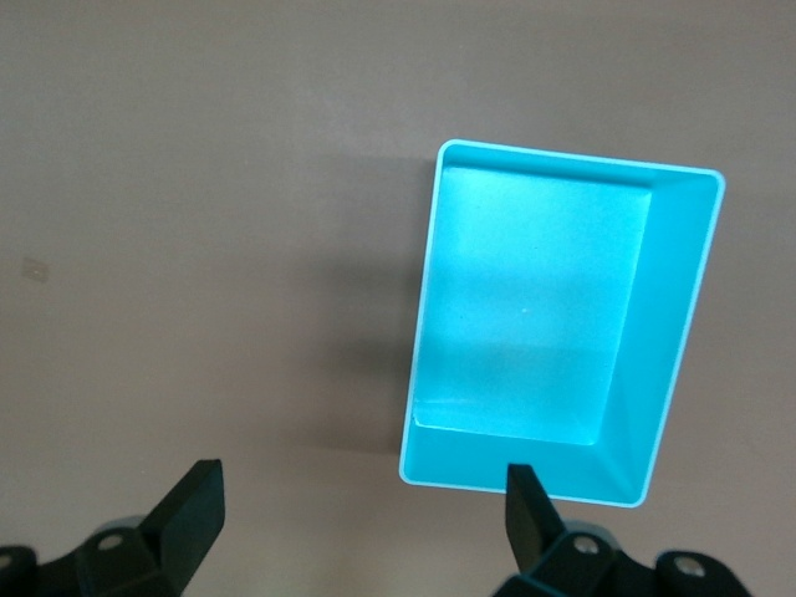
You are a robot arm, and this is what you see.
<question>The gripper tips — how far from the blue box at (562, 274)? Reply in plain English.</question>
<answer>It's 40.3 centimeters.</answer>
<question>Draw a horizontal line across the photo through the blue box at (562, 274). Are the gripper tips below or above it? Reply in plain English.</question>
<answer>In the photo, the gripper tips are below the blue box at (562, 274).</answer>
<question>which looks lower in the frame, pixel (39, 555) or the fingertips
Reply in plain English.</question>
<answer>Pixel (39, 555) is lower in the frame.</answer>
